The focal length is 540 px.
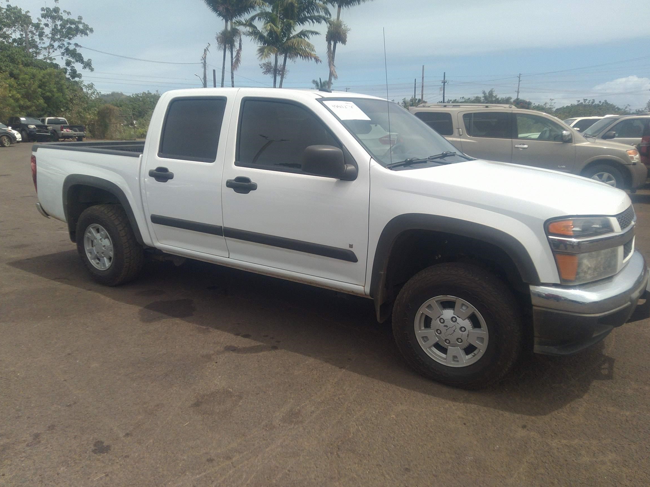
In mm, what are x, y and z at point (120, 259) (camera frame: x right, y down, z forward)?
(-1931, 155, 5096)

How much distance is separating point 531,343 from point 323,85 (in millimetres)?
3167

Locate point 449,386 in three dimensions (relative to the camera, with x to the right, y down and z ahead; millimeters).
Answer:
(810, 927, 3473)

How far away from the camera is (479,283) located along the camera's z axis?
3241mm

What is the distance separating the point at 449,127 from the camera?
1031 cm

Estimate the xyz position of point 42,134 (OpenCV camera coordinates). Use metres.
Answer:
(-17.11, -6.58, 32.73)

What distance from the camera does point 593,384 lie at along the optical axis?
350 cm

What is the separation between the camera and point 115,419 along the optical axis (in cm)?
305

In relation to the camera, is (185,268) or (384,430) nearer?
(384,430)

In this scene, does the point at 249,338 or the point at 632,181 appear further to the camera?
the point at 632,181

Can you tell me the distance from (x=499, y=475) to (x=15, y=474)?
2351mm

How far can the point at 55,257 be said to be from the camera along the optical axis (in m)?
6.47

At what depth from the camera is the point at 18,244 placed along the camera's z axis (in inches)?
279

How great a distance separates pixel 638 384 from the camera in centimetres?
347

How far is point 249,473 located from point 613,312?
2.20m

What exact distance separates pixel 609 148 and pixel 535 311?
28.2 feet

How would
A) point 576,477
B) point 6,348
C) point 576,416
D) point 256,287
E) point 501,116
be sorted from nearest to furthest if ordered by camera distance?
1. point 576,477
2. point 576,416
3. point 6,348
4. point 256,287
5. point 501,116

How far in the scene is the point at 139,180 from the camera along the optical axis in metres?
4.83

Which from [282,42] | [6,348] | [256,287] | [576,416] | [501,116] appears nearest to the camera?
[576,416]

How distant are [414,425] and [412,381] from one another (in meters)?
0.53

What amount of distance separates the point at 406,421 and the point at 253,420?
88 centimetres

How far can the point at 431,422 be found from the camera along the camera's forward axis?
10.0 feet

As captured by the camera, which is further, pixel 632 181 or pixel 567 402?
pixel 632 181
